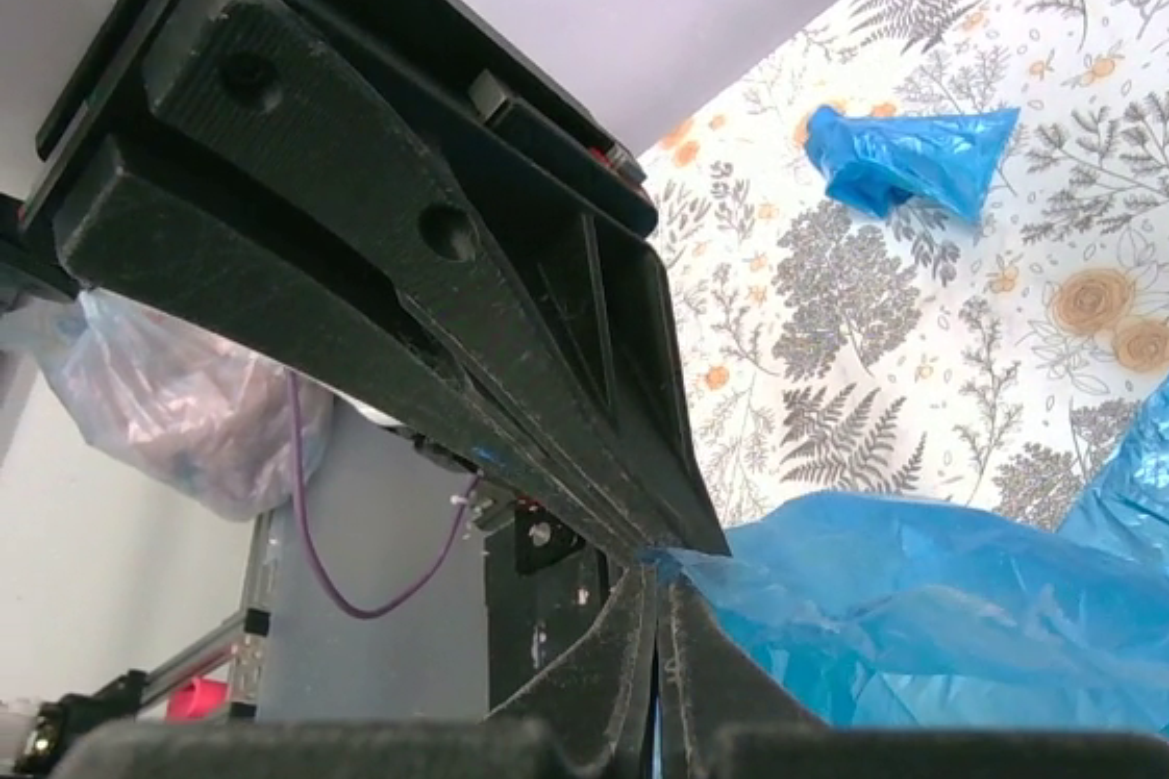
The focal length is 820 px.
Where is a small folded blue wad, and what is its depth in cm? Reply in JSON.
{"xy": [911, 155], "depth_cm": 52.1}
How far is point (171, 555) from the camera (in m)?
2.189
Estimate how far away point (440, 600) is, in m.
0.718
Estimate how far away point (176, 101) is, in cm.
11.0
